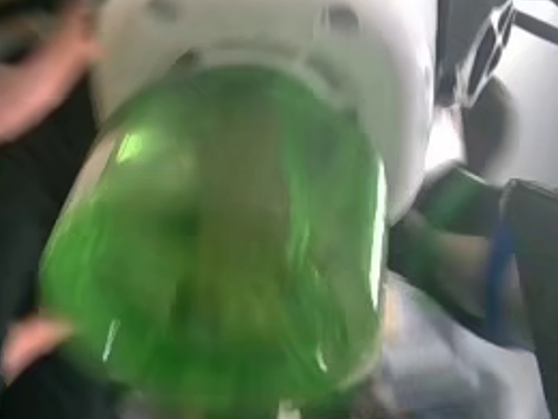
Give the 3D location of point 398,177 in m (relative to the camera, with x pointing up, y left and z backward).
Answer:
(0.005, -0.019, -0.140)

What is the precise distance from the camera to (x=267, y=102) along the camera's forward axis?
11.5 centimetres

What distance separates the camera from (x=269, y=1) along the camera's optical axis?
0.114 m

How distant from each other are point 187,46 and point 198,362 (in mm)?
45

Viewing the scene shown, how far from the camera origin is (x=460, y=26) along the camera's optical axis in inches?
6.35

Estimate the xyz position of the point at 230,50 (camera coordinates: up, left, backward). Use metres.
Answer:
(0.023, 0.007, -0.120)

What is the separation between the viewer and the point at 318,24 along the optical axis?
116 millimetres

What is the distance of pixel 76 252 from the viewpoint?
4.13 inches

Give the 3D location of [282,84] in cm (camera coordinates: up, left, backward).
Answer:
(1.8, 0.0, -12.1)

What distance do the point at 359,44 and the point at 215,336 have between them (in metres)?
0.045

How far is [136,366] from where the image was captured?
0.108m

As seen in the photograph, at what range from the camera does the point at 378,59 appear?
0.121 metres

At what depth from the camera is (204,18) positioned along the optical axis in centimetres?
11.8

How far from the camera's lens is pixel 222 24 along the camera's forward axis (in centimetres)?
11.8
